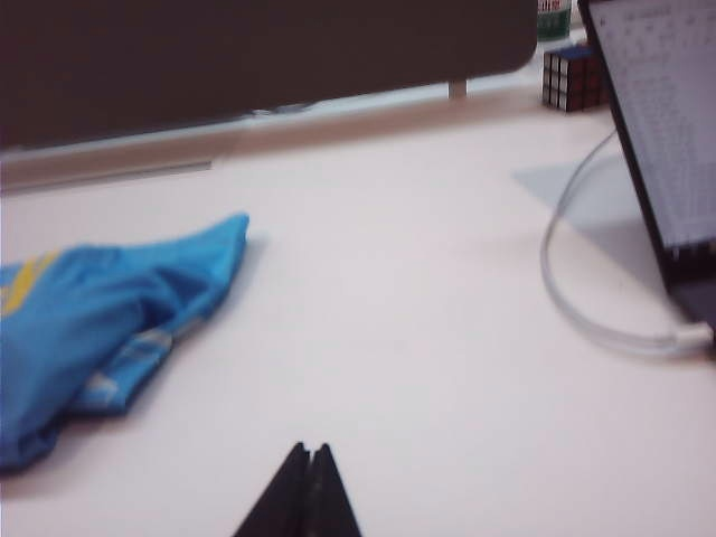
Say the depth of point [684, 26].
32.0 cm

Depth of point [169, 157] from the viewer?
67.2 cm

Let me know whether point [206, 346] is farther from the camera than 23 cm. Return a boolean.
true

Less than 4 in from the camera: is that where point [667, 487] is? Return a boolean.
false

